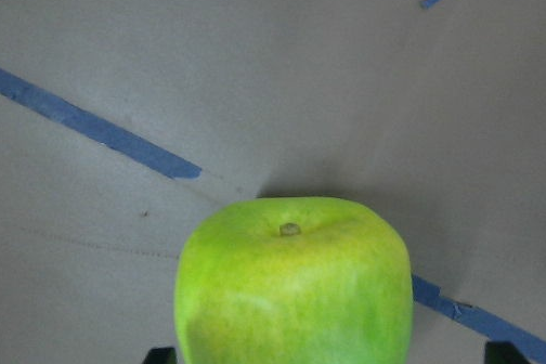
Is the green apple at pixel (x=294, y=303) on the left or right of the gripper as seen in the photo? left
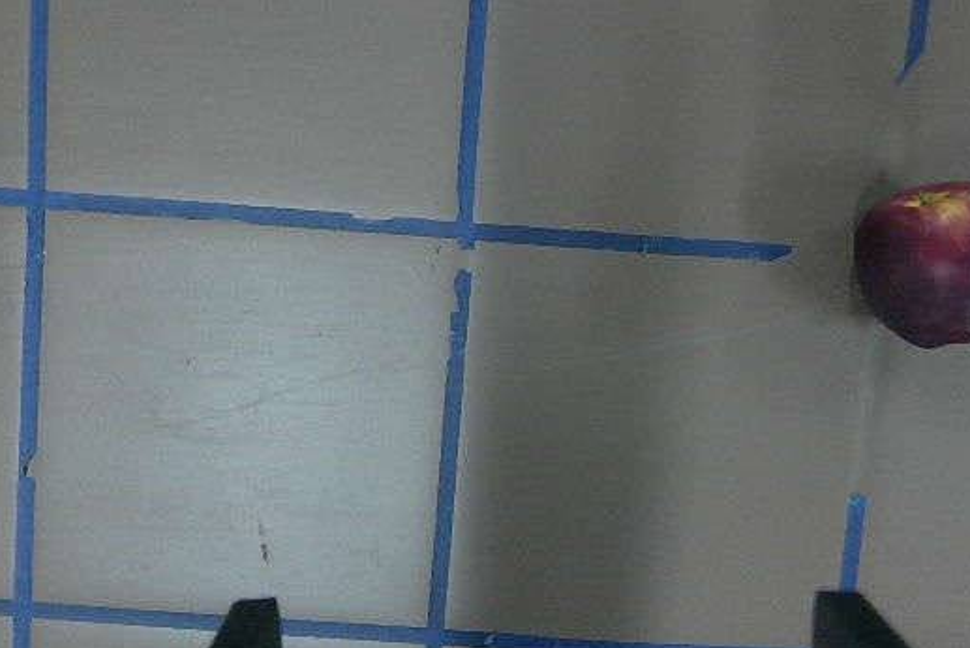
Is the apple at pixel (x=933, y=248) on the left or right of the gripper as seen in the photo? right
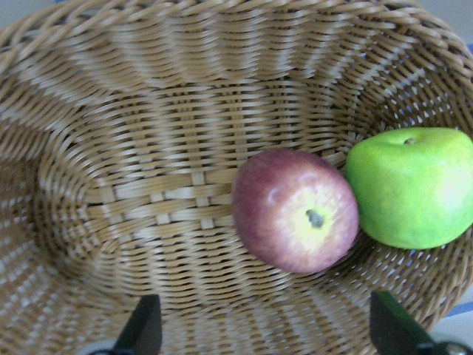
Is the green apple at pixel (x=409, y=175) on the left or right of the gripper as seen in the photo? right
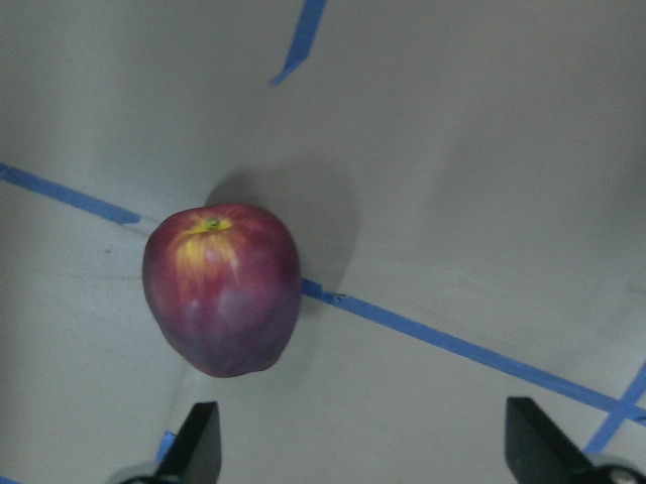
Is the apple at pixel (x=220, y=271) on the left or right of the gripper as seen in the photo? left
